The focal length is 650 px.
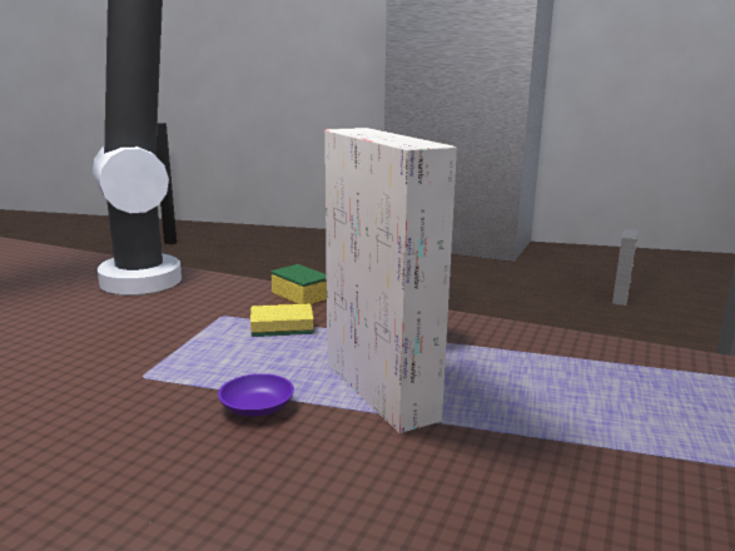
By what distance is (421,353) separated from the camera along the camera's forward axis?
64.5cm

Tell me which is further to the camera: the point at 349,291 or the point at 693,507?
the point at 349,291

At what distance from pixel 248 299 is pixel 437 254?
1.589ft

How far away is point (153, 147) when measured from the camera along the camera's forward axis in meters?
1.023

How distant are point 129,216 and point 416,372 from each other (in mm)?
594

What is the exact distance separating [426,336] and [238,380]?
230 mm

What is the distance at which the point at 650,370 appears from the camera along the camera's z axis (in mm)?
805

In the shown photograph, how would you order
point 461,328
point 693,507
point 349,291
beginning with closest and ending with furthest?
point 693,507 < point 349,291 < point 461,328

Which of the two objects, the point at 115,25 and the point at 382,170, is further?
the point at 115,25

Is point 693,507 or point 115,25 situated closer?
point 693,507

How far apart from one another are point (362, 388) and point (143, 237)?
507 mm

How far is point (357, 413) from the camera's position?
700mm

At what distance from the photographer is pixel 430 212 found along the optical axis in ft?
1.973

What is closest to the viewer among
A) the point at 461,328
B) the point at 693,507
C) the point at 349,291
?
the point at 693,507

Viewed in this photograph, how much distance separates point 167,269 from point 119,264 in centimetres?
7.5

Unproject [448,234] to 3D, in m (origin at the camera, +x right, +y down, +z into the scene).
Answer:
(0.077, -0.039, 0.619)

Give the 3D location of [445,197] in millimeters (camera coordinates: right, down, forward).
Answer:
(72, -73, 604)

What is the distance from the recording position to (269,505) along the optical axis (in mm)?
555

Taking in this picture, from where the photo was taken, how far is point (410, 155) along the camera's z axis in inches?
22.61

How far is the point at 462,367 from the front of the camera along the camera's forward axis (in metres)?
0.807

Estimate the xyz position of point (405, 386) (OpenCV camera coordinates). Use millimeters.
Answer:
(38, 110, 647)

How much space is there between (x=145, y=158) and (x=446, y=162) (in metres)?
0.575

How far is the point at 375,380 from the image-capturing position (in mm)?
695
